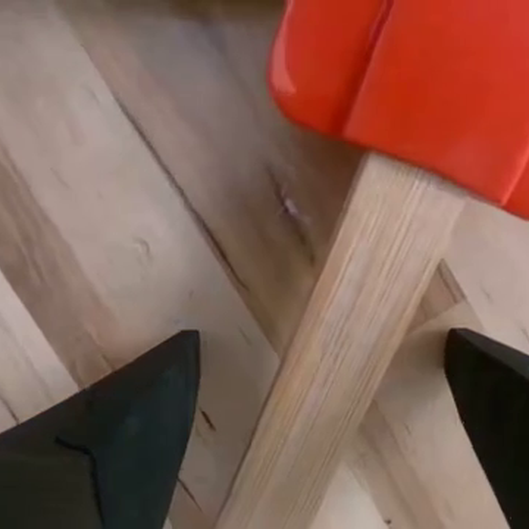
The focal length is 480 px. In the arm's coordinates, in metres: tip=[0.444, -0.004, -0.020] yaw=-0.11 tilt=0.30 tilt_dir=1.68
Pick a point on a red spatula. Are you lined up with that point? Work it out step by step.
Red spatula: at (470, 81)
Where the gripper would land: (333, 347)
Gap right in the image ≈ 0.016 m
Gap up in the image ≈ 0.045 m
Image right, in the arm's axes = (cos(yaw), sin(yaw)) = (cos(-0.11), sin(-0.11)) = (0.994, -0.110)
Image up, in the arm's axes = (-sin(yaw), cos(yaw)) = (0.110, 0.994)
Move = gap right × image right + gap up × image up = 0.016 × (0.994, -0.110) + 0.045 × (0.110, 0.994) = (0.021, 0.043) m
Goal = tip + move = (0.444, -0.004) + (0.021, 0.043) = (0.465, 0.039) m
Length of the move = √(0.021² + 0.043²) = 0.048 m
Lined up (within 0.02 m)? 0.048 ≥ 0.02, so no
